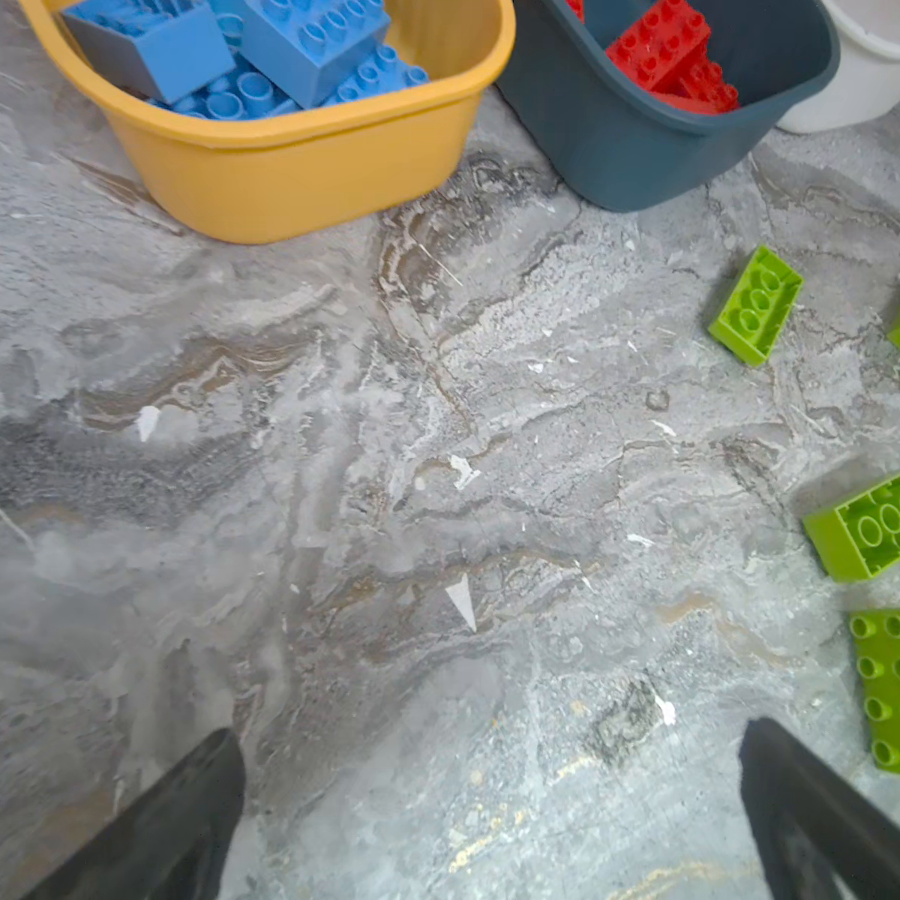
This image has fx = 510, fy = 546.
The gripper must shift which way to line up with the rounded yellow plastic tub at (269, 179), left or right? Left
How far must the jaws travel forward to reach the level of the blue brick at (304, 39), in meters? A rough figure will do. 0.18 meters
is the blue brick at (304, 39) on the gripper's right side No
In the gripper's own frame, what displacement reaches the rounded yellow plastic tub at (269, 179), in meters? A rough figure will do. Left 0.08 meters, up 0.09 meters, forward 0.14 meters
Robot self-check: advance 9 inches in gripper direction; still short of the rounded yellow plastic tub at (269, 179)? No
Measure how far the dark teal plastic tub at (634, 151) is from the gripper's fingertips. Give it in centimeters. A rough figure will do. 24 centimeters
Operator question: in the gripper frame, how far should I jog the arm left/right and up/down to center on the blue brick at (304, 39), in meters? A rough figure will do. Left 0.07 meters, up 0.14 meters
